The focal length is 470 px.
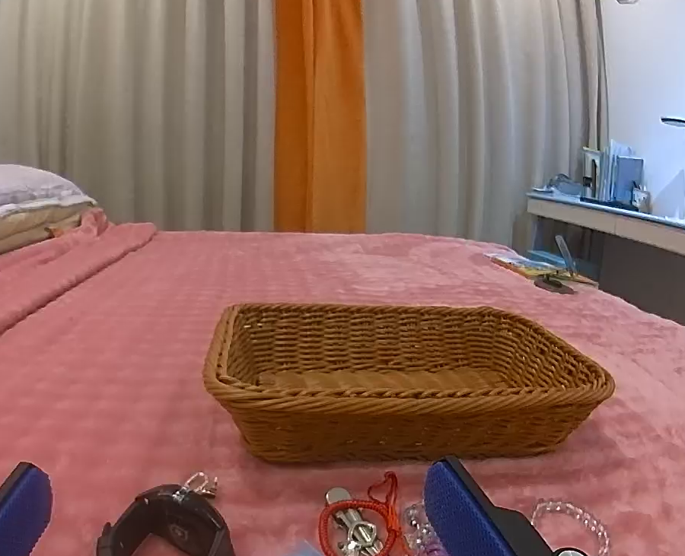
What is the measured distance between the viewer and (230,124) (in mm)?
1952

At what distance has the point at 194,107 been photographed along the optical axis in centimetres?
191.5

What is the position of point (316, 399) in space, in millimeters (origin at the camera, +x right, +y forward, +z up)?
(-13, 247, -65)

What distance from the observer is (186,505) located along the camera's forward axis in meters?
0.188

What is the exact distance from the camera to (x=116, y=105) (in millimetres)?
1859

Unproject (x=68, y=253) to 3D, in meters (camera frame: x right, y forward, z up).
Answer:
(-0.623, 0.947, 0.070)

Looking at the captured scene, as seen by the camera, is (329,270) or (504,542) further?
(329,270)

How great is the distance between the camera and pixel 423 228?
2244mm

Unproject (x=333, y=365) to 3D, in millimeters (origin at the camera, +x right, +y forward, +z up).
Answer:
(-7, 421, -79)

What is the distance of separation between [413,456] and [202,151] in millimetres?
1923

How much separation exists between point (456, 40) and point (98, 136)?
70.52 inches

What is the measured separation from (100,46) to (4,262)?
1.573m

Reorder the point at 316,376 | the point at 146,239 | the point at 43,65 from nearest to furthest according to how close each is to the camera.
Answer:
the point at 316,376 → the point at 146,239 → the point at 43,65

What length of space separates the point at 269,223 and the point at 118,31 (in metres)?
1.168

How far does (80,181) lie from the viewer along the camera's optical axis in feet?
6.325

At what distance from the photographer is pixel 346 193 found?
6.995ft

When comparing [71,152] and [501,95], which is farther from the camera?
[501,95]

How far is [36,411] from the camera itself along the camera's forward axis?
303 millimetres

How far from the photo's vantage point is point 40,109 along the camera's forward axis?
5.973 ft

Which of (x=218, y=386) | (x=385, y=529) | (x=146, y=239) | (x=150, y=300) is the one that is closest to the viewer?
(x=385, y=529)

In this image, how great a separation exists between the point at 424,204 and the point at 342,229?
42.2cm

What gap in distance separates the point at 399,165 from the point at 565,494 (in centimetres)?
202.1
